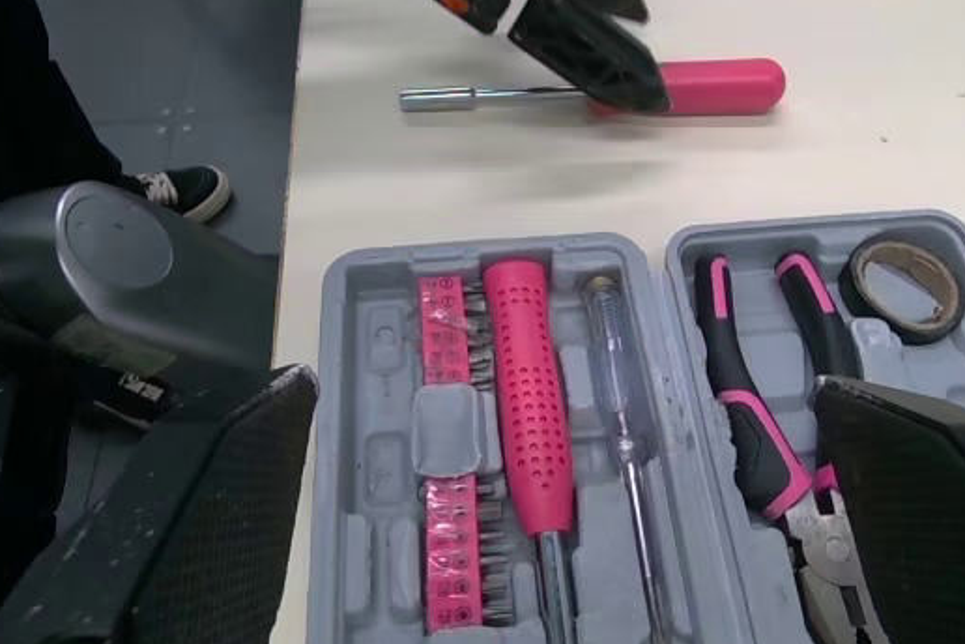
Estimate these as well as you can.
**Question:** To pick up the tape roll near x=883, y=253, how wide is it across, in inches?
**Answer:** Approximately 1.7 in.

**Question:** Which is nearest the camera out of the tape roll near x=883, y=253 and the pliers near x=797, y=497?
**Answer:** The pliers.

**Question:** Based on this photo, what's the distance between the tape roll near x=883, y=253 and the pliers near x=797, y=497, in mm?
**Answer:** Approximately 113 mm.

